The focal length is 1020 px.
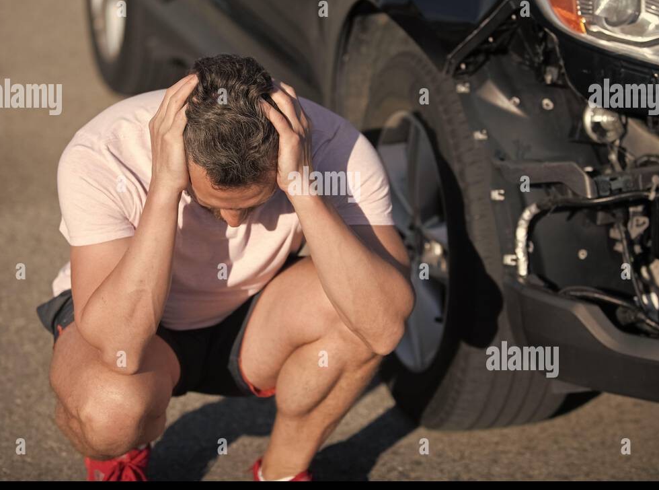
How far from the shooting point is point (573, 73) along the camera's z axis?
7.80 feet

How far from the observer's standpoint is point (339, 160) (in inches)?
100

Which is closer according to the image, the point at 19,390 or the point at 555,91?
the point at 555,91

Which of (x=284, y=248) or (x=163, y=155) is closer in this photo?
(x=163, y=155)

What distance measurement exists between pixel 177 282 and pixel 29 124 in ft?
9.68

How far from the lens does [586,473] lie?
297 centimetres

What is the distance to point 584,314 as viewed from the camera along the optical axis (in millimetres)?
2433

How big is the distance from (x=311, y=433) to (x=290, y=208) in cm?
59

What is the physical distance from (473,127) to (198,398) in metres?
1.26

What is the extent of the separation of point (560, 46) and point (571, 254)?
529 mm

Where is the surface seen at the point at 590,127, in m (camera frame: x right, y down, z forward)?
(0.66, -0.29, 2.56)

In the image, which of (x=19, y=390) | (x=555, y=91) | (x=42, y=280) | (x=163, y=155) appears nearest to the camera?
(x=163, y=155)

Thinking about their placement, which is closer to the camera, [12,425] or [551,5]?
[551,5]

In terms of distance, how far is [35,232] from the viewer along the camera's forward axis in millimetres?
4213

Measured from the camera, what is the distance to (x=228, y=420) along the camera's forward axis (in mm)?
3152

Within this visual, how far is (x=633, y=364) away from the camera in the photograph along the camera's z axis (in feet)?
7.96

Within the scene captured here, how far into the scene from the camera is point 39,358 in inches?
134

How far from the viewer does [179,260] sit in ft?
8.42

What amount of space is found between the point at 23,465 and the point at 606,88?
188 cm

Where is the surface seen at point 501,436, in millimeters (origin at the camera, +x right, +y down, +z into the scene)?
(528, 586, 3150)

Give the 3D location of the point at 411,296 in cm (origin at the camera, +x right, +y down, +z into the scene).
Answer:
(20, 13, 253)

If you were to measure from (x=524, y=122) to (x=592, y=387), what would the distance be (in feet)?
2.25

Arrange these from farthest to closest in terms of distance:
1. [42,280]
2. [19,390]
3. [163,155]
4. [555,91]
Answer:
1. [42,280]
2. [19,390]
3. [555,91]
4. [163,155]
